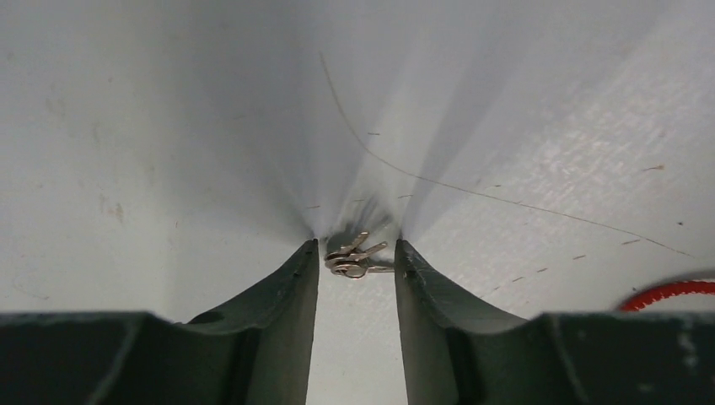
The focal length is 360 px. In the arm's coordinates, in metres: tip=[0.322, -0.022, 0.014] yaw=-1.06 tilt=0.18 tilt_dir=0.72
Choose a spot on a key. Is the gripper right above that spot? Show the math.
Key: at (357, 257)
Going straight down, the gripper lands at: (356, 245)
Offset right in the image ~ 0.001 m
Offset up in the image ~ -0.007 m
Image right, in the arm's axes = (cos(yaw), sin(yaw)) = (cos(-1.06), sin(-1.06)) = (0.489, -0.872)
Image up, in the arm's axes = (-sin(yaw), cos(yaw)) = (0.872, 0.489)
Move = offset right * image right + offset up * image up = 0.001 * (0.489, -0.872) + (-0.007) * (0.872, 0.489) = (-0.006, -0.004) m
Goal = tip + move = (0.322, -0.022) + (-0.006, -0.004) = (0.316, -0.026) m
Length of the move = sqrt((-0.006)**2 + (-0.004)**2) = 0.007 m
Lined up (within 0.02 m)? 0.007 < 0.02, so yes
